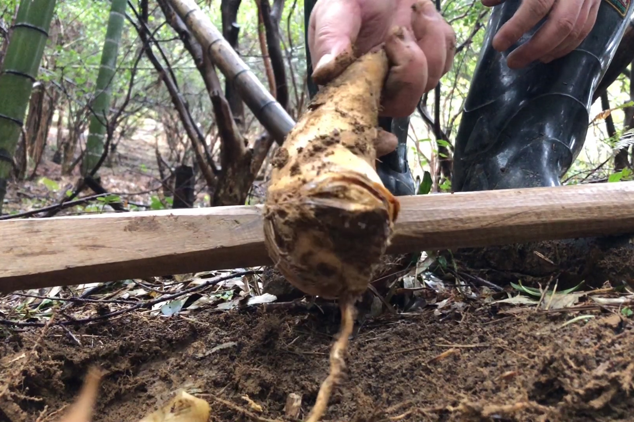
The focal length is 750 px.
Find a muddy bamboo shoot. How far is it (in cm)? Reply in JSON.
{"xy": [332, 201], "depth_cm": 46.4}
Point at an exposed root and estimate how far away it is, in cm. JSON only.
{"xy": [335, 360], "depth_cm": 48.9}
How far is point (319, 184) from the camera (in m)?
0.471
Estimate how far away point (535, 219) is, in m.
0.644
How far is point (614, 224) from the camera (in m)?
0.667
